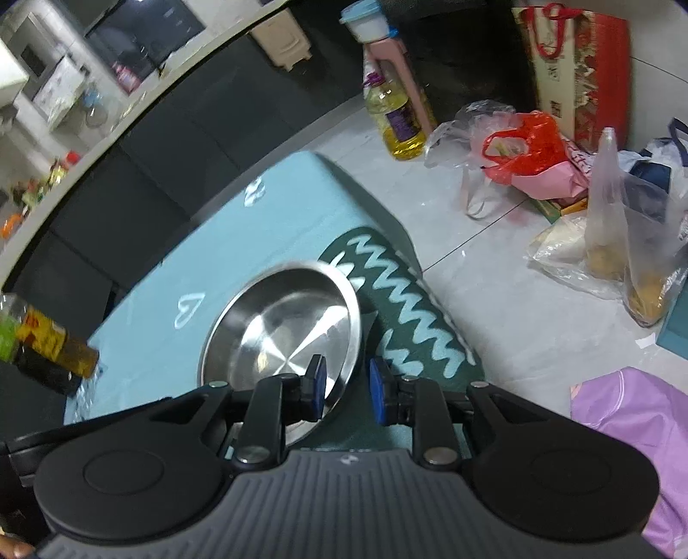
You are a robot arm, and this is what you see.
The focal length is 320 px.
Is the yellow oil bottle seen at x=396, y=116 more remote from the camera than point x=145, y=113? Answer yes or no.
No
Depth estimate for point x=531, y=204, please.
0.765 m
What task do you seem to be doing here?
You seem to be reaching for the round metal dish on the table, perhaps to pick it up or put something in it.
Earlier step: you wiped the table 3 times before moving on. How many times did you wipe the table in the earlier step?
3 times
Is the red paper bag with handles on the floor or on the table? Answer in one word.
Floor
whether point x=310, y=384 is farther from the viewer than point x=240, y=27
Answer yes or no.
No
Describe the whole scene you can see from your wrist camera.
You are looking down at a table with a light blue and dark green cover, with a round, shiny metal dish on it and your black gripper in front. Behind it are a counter with dark cabinet fronts and a tiled floor. Plastic bags, a red bag and a bottle of yellow liquid stand on the floor.
Which has more distance from the camera: point x=388, y=201 or point x=449, y=301?
Point x=388, y=201
